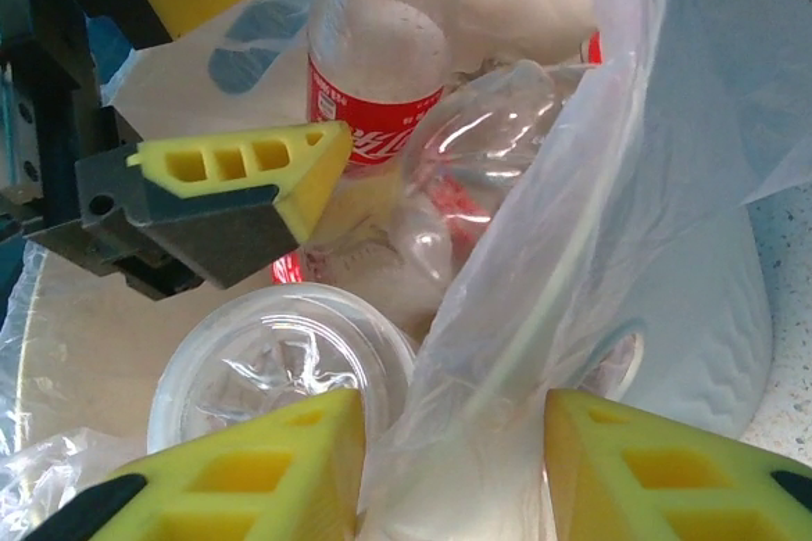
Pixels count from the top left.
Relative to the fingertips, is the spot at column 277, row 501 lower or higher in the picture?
lower
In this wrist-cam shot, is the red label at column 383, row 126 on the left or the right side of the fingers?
left
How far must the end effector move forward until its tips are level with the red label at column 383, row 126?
5.9 inches
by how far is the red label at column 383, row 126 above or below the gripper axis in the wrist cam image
up: 0.2 inches
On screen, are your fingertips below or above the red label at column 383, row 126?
below
